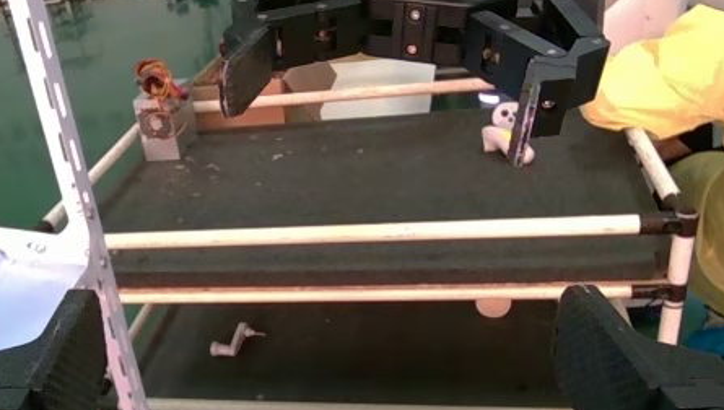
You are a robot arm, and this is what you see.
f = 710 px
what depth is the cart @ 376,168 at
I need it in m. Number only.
1.492

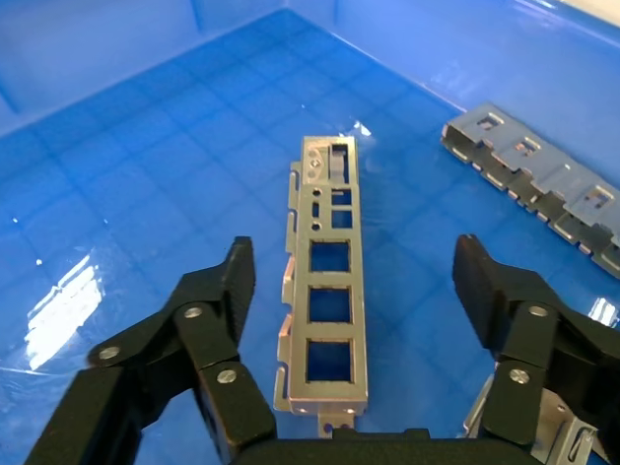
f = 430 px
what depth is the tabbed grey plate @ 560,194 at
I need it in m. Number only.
0.192

